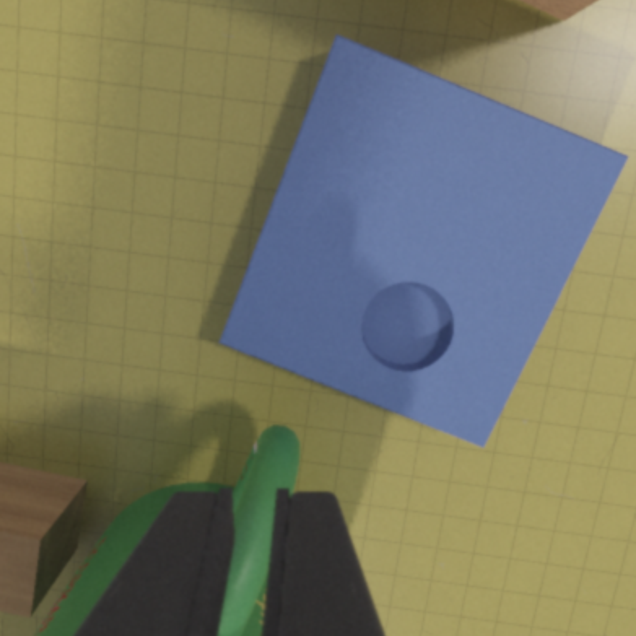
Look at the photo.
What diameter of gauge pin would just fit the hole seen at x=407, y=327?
2cm
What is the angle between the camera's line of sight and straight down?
13°
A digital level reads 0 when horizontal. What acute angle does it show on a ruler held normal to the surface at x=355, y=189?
90°
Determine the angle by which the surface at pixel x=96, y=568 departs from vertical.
1°
